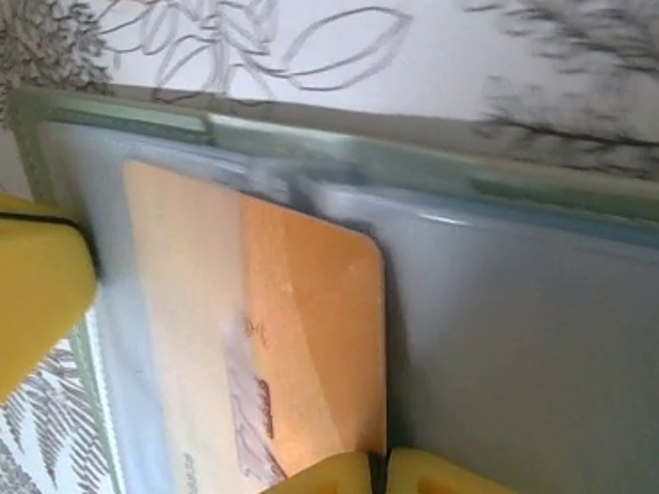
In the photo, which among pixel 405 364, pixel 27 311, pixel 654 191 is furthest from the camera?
pixel 27 311

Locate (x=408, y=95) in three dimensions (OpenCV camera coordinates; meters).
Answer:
(0.009, -0.018, 0.080)

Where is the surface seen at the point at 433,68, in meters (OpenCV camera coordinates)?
(0.012, -0.020, 0.077)

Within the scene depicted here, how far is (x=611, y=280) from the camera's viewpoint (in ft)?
0.23

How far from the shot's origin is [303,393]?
106 mm

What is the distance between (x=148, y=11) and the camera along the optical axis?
4.08 inches

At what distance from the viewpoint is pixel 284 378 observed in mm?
108

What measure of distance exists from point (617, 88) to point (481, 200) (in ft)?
0.06

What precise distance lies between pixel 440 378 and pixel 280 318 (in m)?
0.03

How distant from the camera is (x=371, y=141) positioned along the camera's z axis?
85 mm

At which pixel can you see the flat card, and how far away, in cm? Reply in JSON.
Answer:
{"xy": [312, 312], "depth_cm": 9.8}

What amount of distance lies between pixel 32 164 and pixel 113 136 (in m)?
0.04

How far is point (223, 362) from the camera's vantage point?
4.70 inches

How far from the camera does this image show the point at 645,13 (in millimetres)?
60

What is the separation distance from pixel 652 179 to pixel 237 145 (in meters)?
0.06

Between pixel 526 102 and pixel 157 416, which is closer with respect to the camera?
pixel 526 102

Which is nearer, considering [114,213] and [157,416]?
[114,213]

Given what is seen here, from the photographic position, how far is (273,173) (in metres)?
0.10
